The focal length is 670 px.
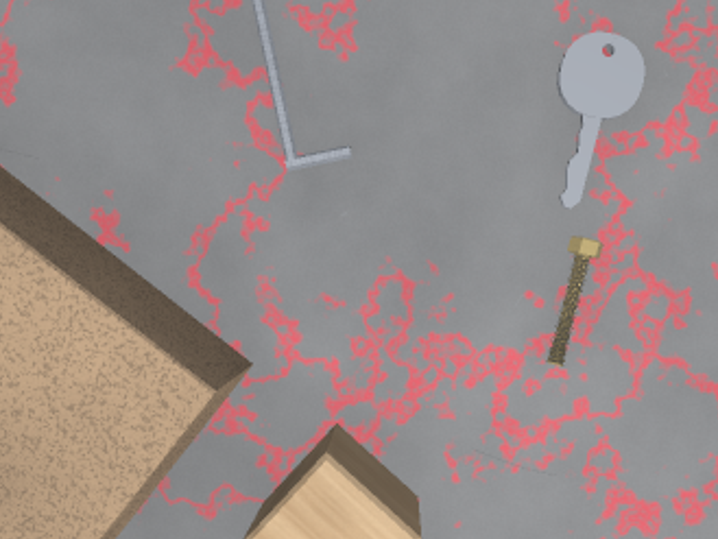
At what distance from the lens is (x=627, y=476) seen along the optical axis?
8.69 inches

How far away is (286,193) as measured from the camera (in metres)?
0.226

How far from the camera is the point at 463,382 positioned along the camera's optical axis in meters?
0.223

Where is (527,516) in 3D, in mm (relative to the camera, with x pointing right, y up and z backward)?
(57, -84, -223)

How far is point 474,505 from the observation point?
224 mm

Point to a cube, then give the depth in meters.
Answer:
[337,526], 0.189 meters

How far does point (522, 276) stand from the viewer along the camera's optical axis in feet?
0.728

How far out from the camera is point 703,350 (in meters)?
0.219

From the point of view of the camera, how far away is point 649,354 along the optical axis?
220mm

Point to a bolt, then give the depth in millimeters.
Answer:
(575, 284), 214 millimeters

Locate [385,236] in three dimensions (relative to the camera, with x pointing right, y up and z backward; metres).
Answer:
(0.009, 0.011, -0.224)

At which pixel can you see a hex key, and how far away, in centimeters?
(280, 97), 22.2 centimeters

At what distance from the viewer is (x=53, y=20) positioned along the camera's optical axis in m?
0.229
